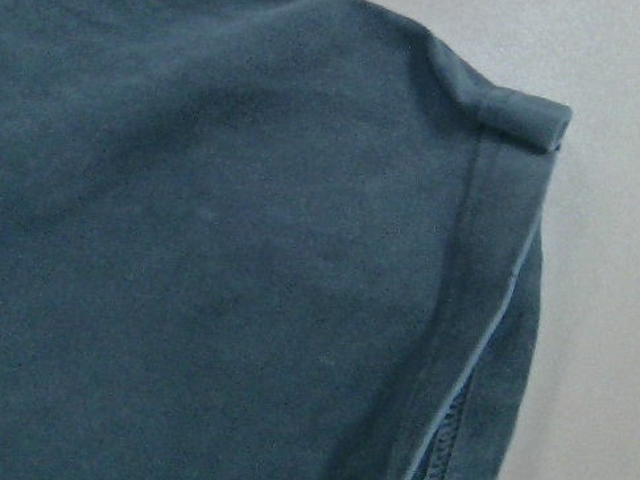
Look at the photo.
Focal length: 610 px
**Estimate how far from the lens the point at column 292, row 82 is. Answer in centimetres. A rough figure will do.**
18cm

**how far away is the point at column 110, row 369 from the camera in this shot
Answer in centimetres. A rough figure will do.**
16cm

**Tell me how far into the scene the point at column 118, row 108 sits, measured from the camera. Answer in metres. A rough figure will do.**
0.16m

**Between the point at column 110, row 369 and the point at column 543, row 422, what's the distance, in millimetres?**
128mm

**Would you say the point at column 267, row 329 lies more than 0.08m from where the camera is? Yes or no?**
yes

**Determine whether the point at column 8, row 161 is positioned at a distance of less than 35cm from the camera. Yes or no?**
yes

